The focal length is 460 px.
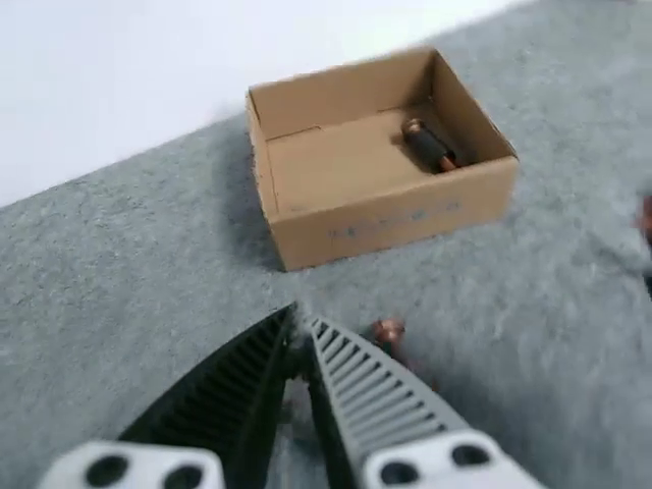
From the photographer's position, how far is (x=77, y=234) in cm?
36.3

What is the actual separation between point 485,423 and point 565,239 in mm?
130

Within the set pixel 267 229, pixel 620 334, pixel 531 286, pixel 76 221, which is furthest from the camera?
pixel 76 221

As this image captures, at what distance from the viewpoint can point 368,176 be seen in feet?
1.148

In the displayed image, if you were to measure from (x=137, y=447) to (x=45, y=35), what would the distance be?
0.365 metres

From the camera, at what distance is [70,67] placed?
35.6cm

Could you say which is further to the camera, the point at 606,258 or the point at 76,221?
the point at 76,221

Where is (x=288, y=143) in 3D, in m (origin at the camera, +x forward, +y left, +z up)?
(0.391, 0.032, 0.087)

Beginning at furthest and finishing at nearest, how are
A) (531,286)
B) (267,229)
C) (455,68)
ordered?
(455,68) → (267,229) → (531,286)

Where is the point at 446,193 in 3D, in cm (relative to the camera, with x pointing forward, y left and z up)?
(27.5, -7.2, 3.1)

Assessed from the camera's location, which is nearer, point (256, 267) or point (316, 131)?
point (256, 267)

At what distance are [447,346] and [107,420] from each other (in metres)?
0.194

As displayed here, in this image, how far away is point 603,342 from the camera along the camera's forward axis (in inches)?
9.50

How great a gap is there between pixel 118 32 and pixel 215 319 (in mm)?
238

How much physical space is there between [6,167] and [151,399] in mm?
256

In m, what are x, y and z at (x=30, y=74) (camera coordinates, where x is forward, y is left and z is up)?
(0.347, 0.224, 0.128)

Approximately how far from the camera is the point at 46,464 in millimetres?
248

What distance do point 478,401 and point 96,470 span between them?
0.660ft

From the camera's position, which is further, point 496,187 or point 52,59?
point 52,59

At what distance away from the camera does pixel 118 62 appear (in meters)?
0.368

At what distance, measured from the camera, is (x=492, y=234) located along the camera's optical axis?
0.978 feet

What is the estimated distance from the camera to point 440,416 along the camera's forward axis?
0.280 feet

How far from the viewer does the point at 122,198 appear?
38.3 centimetres
